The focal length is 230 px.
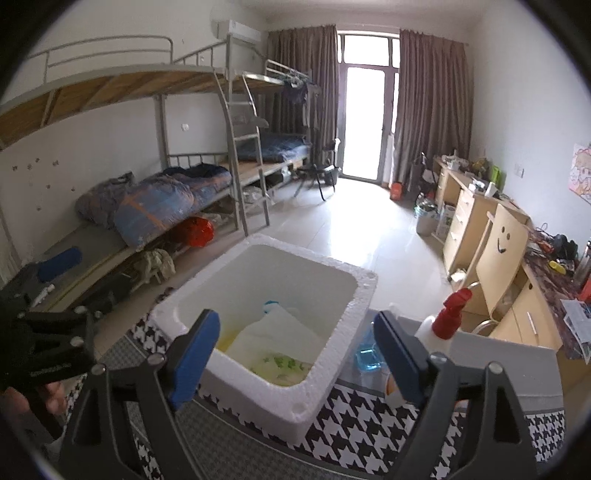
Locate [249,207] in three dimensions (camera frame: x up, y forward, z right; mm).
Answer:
(385, 1917, -404)

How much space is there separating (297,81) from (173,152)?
1738 millimetres

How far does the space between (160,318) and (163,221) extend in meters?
1.14

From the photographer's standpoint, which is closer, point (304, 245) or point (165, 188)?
point (165, 188)

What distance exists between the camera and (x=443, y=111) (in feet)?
7.55

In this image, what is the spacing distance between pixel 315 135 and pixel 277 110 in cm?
86.0

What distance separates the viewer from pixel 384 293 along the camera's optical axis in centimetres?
149.5

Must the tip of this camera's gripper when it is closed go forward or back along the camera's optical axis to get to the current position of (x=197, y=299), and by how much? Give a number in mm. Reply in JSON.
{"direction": "forward", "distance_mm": 91}

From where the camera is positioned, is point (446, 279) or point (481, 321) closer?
point (481, 321)

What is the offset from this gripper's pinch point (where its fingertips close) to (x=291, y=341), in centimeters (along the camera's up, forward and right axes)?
(-6.7, 12.0, -0.6)

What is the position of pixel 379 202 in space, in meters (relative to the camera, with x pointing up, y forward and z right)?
(0.655, 2.831, 1.106)

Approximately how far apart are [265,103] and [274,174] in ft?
5.28

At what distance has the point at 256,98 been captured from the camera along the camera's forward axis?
3.15 m

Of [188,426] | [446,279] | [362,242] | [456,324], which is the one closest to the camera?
[456,324]

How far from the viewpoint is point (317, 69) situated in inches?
105.26

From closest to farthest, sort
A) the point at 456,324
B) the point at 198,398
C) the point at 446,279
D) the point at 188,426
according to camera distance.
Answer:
1. the point at 456,324
2. the point at 188,426
3. the point at 198,398
4. the point at 446,279

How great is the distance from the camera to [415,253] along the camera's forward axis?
189.2 centimetres

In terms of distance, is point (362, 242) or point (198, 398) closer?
point (198, 398)

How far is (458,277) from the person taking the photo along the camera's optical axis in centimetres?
135.3

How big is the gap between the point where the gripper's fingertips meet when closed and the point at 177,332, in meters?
0.12

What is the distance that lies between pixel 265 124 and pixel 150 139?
4.245 ft

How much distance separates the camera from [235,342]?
252 mm

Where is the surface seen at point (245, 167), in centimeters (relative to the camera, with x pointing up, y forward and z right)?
(93.4, 233.8, -56.2)

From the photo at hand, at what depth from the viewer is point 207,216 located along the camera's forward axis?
6.668 feet

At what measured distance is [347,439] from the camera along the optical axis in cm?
21.0

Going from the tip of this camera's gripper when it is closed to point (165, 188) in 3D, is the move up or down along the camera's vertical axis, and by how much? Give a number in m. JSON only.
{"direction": "up", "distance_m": 0.424}

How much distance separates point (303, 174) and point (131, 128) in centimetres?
250.7
